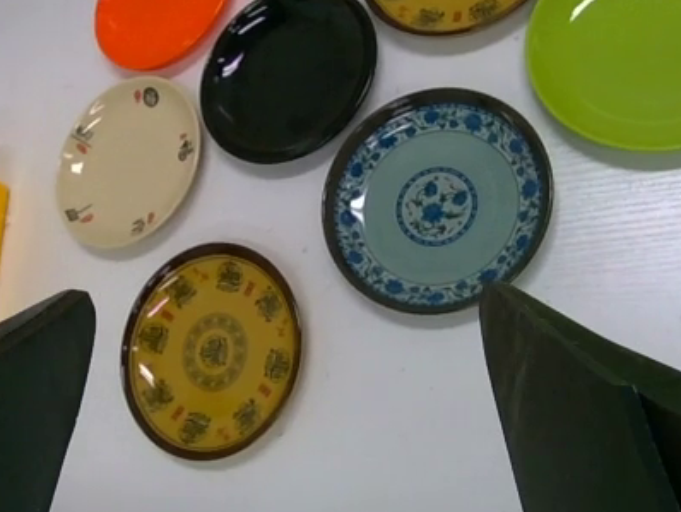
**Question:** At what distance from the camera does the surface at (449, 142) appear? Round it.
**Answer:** Roughly 45 cm.

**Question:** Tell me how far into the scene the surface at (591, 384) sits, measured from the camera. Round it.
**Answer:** The depth is 9 cm.

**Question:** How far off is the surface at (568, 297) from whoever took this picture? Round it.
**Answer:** It's 40 cm away.

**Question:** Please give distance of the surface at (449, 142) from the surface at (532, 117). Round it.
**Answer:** Estimated: 6 cm.

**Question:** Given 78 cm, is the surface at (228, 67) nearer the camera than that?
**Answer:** Yep

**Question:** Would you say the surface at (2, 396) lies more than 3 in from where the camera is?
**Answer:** Yep

